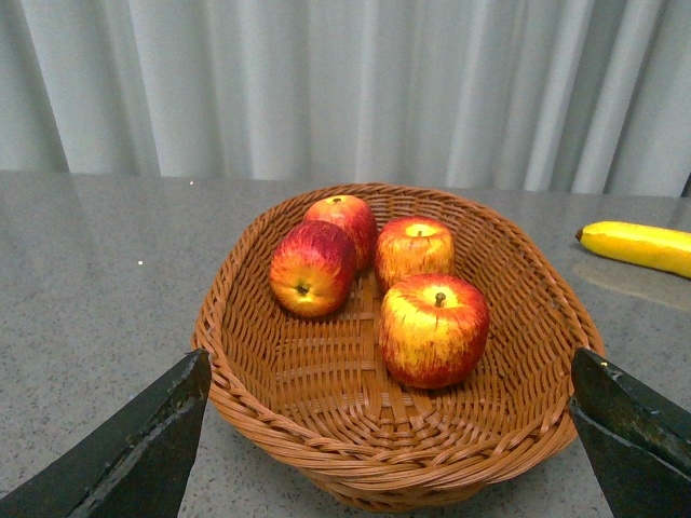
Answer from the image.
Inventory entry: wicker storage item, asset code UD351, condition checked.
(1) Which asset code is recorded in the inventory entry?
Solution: The recorded asset code is UD351.
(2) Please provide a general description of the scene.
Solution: A round, brown wicker basket holding several red-and-yellow apples rests on a speckled grey surface, with a yellow banana-like item off to the right. A pale, pleated curtain hangs in the background. Two dark gripper fingers are visible at the lower left and right of the view.
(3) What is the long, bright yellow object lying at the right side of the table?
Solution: It appears to be a banana.
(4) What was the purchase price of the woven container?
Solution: The photo cannot show that.
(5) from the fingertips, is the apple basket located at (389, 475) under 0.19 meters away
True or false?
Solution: True
